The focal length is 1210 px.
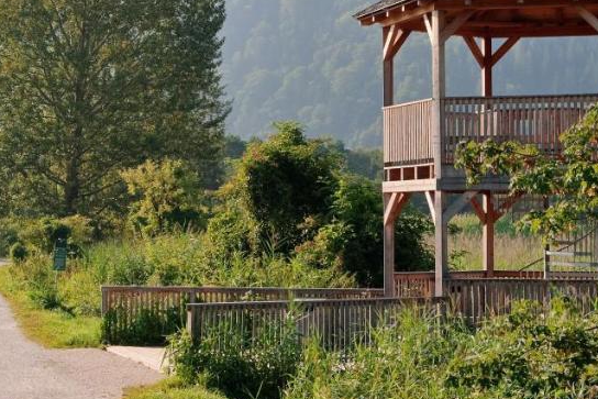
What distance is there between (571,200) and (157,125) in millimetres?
36957

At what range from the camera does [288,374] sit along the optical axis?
45.9ft

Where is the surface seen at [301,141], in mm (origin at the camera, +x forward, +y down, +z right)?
(24674, -1195, 49)

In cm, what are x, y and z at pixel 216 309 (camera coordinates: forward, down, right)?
(1450, 131, -100)

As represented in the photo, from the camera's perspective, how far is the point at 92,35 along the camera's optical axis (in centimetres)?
4468

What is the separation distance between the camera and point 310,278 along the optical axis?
20.1 meters

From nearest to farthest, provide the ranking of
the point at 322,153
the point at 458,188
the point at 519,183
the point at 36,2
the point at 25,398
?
the point at 519,183
the point at 25,398
the point at 458,188
the point at 322,153
the point at 36,2

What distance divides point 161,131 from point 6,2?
742cm

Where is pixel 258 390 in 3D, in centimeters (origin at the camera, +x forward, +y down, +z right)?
(1373, 215, -46)

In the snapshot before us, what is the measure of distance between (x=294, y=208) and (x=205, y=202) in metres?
13.7

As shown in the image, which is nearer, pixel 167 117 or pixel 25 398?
pixel 25 398

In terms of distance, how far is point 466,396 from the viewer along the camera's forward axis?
10.1m

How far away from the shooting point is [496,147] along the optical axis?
31.7 ft

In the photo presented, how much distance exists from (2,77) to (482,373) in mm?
36886

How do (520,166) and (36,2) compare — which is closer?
(520,166)

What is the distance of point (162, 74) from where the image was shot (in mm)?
45354

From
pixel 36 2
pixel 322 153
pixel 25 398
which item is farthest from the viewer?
pixel 36 2

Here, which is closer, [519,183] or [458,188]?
[519,183]

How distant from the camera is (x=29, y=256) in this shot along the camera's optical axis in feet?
111

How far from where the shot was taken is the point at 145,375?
15.0m

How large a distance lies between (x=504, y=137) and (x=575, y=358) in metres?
10.3

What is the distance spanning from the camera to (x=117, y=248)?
26143 mm

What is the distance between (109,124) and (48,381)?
30551 millimetres
